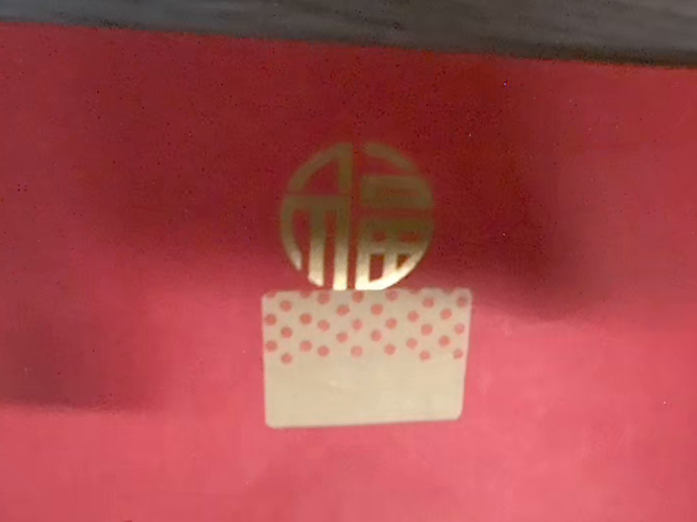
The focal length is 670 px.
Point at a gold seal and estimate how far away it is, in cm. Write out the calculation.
Pixel: (329, 206)
Edge pixels: (280, 216), (432, 216)
Size in pixels = 432 − 280 = 152 px
Real size ≈ 2.5 cm
Depth = focal length × real size ÷ size in pixels = 670 × 2.5 ÷ 152 = 11.0 cm
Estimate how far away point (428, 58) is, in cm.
10.2
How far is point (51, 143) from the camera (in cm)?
9.9
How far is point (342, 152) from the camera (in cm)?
10.5
